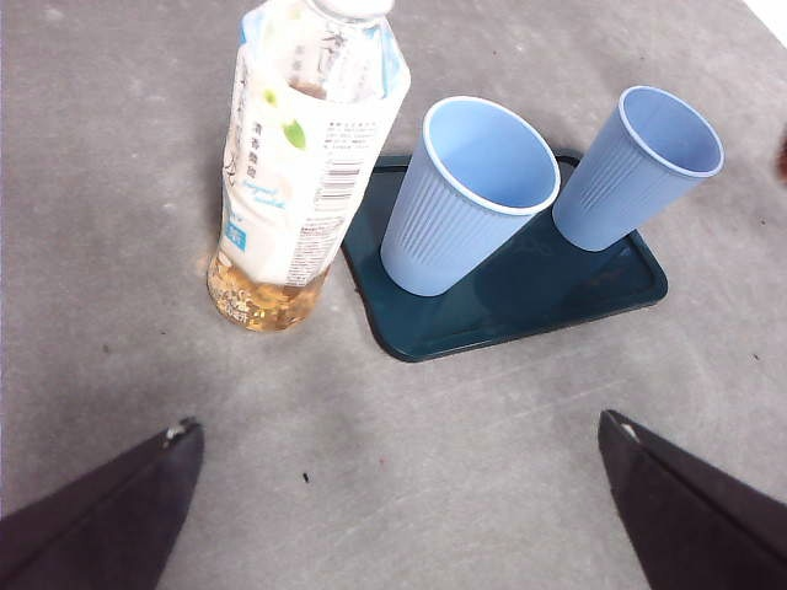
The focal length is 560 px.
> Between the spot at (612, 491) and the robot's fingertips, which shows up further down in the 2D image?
the spot at (612, 491)
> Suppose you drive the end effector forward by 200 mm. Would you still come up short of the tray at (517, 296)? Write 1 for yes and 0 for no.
1
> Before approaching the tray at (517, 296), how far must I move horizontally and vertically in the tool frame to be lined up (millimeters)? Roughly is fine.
86 right and 78 down
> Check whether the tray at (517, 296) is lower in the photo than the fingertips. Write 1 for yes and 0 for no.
0
